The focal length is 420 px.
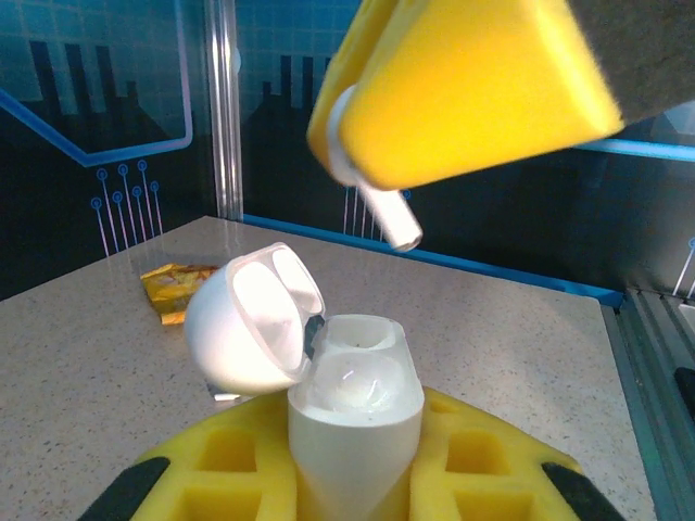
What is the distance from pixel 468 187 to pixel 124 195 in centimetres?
54.6

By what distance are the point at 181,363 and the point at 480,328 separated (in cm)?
34.6

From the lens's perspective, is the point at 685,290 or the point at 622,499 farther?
the point at 685,290

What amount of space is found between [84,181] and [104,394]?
346 mm

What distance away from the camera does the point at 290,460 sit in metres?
0.06

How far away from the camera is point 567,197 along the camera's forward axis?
2.078 ft

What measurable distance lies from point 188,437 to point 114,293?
0.56 meters

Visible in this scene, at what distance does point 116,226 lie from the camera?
65.4 cm

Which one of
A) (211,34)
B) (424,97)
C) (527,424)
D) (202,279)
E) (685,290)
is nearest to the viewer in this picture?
(424,97)

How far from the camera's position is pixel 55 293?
1.770 feet

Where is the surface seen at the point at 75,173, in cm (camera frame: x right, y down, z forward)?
(-37.4, -11.9, 57.6)

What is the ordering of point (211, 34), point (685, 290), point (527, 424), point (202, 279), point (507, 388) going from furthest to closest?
1. point (211, 34)
2. point (685, 290)
3. point (202, 279)
4. point (507, 388)
5. point (527, 424)

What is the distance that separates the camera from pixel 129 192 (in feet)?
2.18

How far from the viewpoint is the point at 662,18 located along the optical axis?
0.180 feet

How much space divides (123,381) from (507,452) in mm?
425

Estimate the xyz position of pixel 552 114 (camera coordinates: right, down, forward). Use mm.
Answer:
(28, -20, 58)

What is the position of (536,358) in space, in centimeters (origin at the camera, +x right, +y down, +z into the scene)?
(21.1, 11.0, 46.8)

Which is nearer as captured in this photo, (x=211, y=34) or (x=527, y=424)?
(x=527, y=424)

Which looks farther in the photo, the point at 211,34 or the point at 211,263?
the point at 211,34

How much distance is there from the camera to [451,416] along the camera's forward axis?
0.07m

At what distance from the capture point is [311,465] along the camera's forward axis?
0.06 m

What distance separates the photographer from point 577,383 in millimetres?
433

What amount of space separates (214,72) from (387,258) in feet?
1.50
